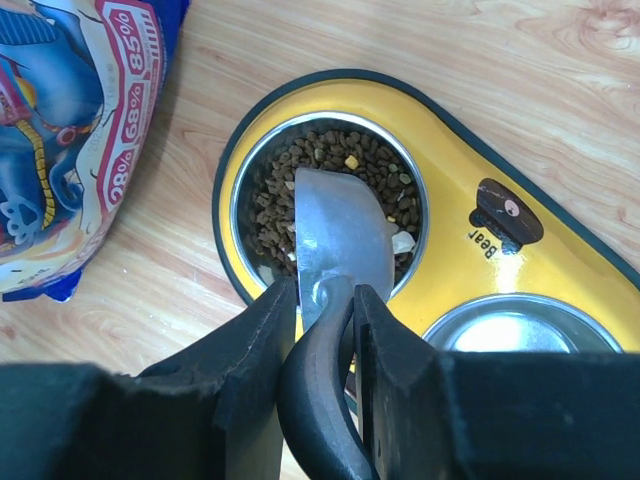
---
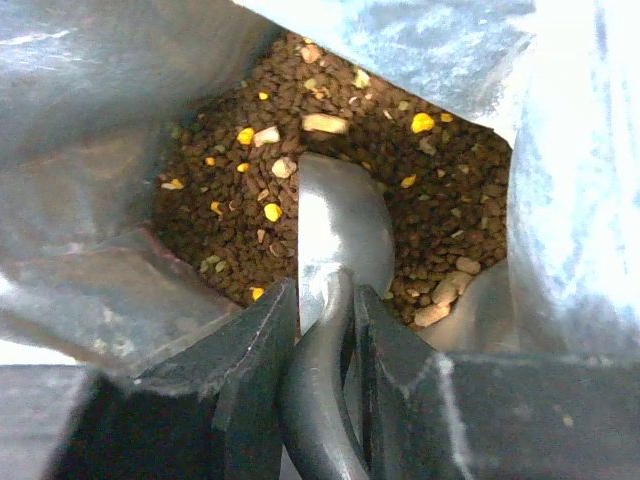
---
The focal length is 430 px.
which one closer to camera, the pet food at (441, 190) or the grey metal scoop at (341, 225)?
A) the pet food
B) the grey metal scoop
B) the grey metal scoop
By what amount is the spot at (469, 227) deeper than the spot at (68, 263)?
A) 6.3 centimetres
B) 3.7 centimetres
B) 3.7 centimetres
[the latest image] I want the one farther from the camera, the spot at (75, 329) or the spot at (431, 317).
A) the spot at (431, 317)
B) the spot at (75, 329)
A) the spot at (431, 317)
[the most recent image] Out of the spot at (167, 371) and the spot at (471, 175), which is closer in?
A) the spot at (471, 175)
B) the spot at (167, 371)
B) the spot at (167, 371)
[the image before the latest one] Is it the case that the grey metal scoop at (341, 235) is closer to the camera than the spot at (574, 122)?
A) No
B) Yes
B) Yes
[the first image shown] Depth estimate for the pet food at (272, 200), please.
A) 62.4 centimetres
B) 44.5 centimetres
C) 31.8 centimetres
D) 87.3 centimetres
C) 31.8 centimetres
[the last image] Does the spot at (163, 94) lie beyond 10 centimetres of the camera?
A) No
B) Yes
B) Yes
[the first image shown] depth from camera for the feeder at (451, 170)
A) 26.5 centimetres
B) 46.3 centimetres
A) 26.5 centimetres
